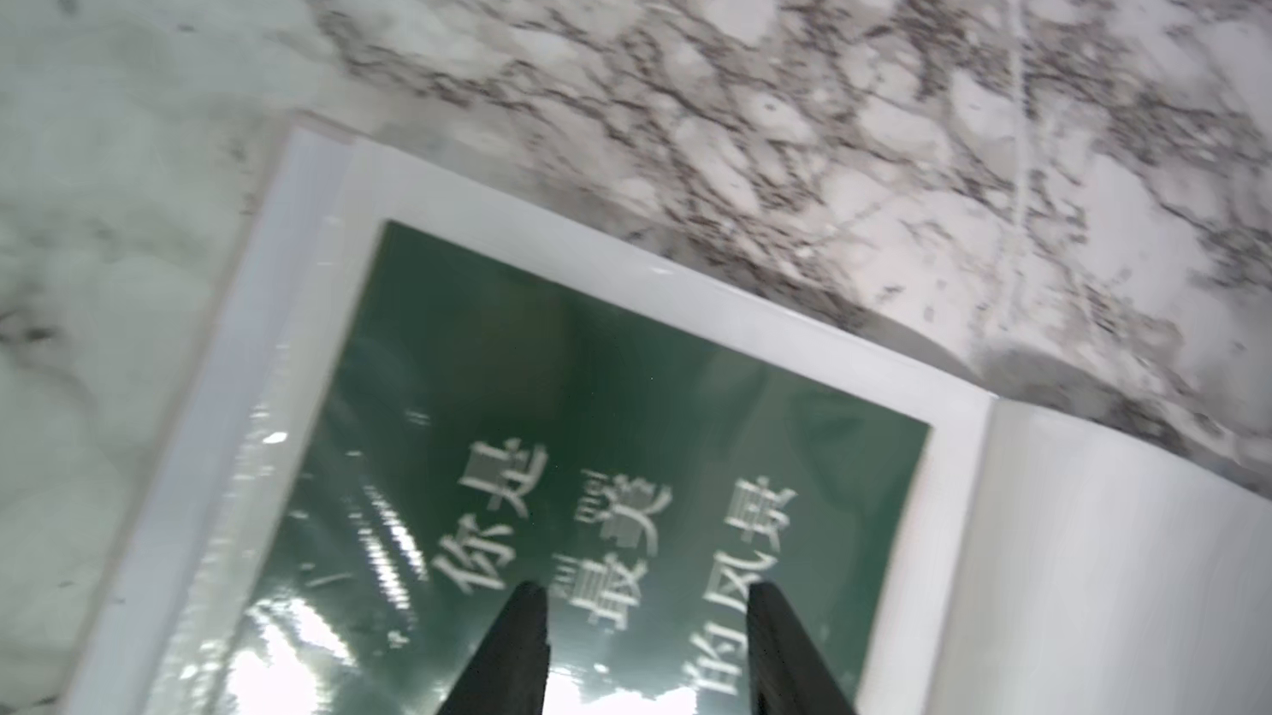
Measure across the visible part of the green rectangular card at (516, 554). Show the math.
Actual size ≈ 13.9 cm
Edges: (299, 474), (857, 680)
Size in the image = √((857 − 299)² + (680 − 474)²) = 595 px
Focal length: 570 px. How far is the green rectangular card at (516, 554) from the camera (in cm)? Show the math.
Distance = focal length × actual size / size in the image = 570 × 13.9 / 595 = 13.3 cm
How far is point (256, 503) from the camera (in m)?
0.116
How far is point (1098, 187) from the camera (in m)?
0.184
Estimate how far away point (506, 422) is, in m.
0.124
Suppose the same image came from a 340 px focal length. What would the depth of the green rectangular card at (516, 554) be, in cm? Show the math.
Distance = focal length × actual size / size in the image = 340 × 13.9 / 595 = 7.9 cm
